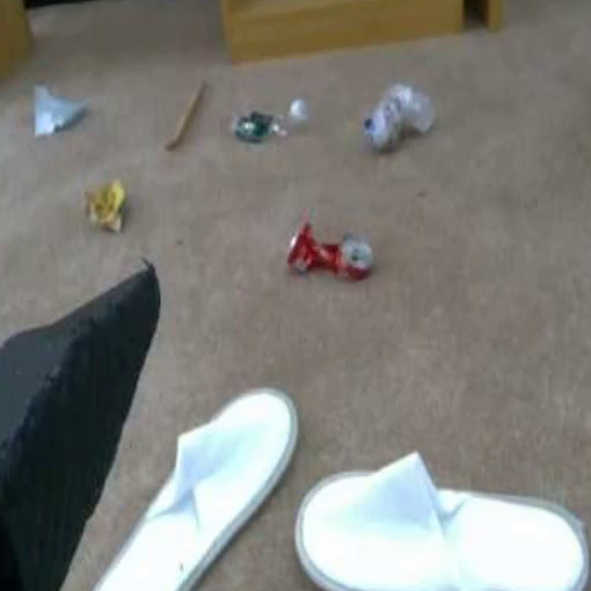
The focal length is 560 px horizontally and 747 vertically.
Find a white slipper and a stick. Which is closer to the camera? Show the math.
White slipper: at (233, 460), depth ≈ 61.2 cm
Stick: at (190, 109), depth ≈ 125.0 cm
Compare the depths: 61.2 < 125.0
Closer: white slipper
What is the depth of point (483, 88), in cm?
119.5
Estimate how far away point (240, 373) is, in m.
0.730
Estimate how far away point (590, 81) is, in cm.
116.2
